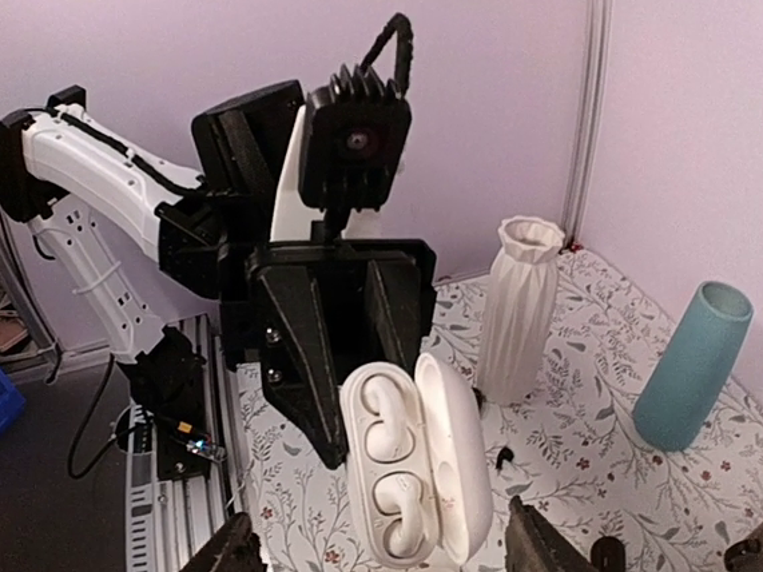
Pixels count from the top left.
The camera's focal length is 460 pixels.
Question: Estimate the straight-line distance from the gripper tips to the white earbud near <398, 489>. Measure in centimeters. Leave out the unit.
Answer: 3.0

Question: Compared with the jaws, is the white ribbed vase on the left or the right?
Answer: right

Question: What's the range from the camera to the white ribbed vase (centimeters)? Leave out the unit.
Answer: 45.0

